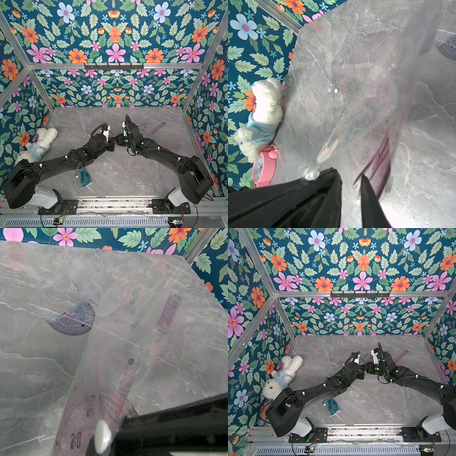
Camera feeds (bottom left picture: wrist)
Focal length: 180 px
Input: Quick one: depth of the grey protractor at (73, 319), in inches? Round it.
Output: 13
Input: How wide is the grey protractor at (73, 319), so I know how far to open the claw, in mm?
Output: 54
